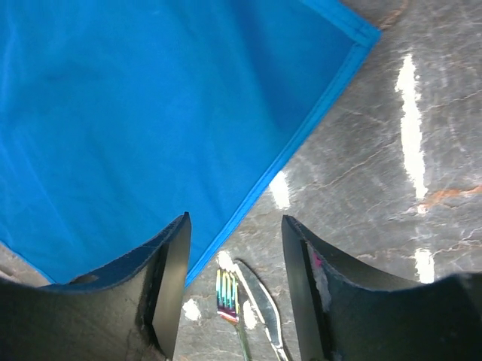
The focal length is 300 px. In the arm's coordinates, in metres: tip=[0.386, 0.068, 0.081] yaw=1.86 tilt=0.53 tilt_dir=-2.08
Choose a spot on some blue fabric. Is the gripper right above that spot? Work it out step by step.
Blue fabric: at (149, 110)
Where the gripper would land: (274, 166)
Offset right in the picture: about -0.099 m
Offset up in the picture: about 0.032 m
Picture right, in the arm's axes = (cos(yaw), sin(yaw)) = (cos(1.86), sin(1.86)) = (-0.285, 0.958)
Picture up, in the arm's axes = (-sin(yaw), cos(yaw)) = (-0.958, -0.285)
Move = offset right * picture right + offset up * picture up = -0.099 * (-0.285, 0.958) + 0.032 * (-0.958, -0.285) = (-0.002, -0.104) m
Target = tip + move = (0.386, 0.068) + (-0.002, -0.104) = (0.384, -0.036) m
Distance to move = sqrt((-0.002)^2 + (-0.104)^2) = 0.104 m
Lined up (within 0.02 m)? 0.104 >= 0.02, so no
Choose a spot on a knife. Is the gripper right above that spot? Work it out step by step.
Knife: at (265, 307)
Where the gripper would land: (274, 166)
Offset right in the picture: about -0.002 m
Offset up in the picture: about -0.152 m
Picture right, in the arm's axes = (cos(yaw), sin(yaw)) = (cos(1.86), sin(1.86)) = (-0.285, 0.958)
Picture up, in the arm's axes = (-sin(yaw), cos(yaw)) = (-0.958, -0.285)
Move = offset right * picture right + offset up * picture up = -0.002 * (-0.285, 0.958) + (-0.152) * (-0.958, -0.285) = (0.146, 0.041) m
Target = tip + move = (0.386, 0.068) + (0.146, 0.041) = (0.532, 0.109) m
Distance to move = sqrt(0.146^2 + 0.041^2) = 0.152 m
Lined up (within 0.02 m)? 0.152 >= 0.02, so no
